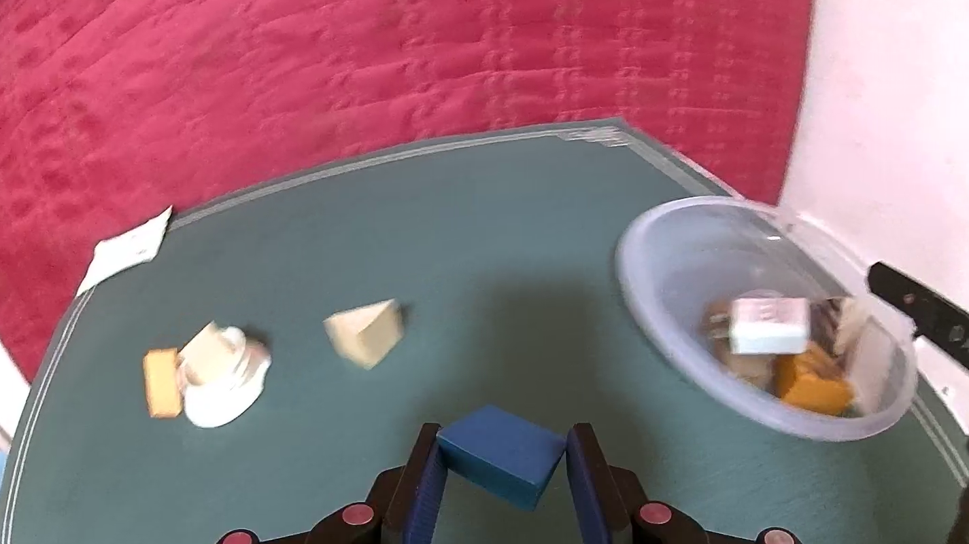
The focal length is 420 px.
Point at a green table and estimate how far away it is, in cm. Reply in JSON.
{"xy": [508, 227], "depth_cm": 33.6}
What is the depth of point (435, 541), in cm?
16.4
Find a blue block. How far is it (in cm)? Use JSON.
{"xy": [500, 456], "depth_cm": 10.6}
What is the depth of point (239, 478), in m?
0.179
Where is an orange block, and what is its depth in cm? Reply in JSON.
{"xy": [162, 382], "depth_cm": 20.2}
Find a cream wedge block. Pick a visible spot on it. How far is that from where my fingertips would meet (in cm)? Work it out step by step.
Where the fingertips would meet: pixel (510, 434), depth ≈ 13.1 cm
Cream wedge block: pixel (366, 332), depth ≈ 21.8 cm
Ahead = object depth − fingertip depth = 21.8 − 13.1 = 8.7 cm
Right of the fingertips ≈ -7.9 cm
Down from the fingertips ≈ -3.1 cm
Straight-line distance = √(ahead² + right² + down²) = √(8.7² + (-7.9)² + (-3.1)²) = 12.2 cm
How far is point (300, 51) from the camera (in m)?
0.368
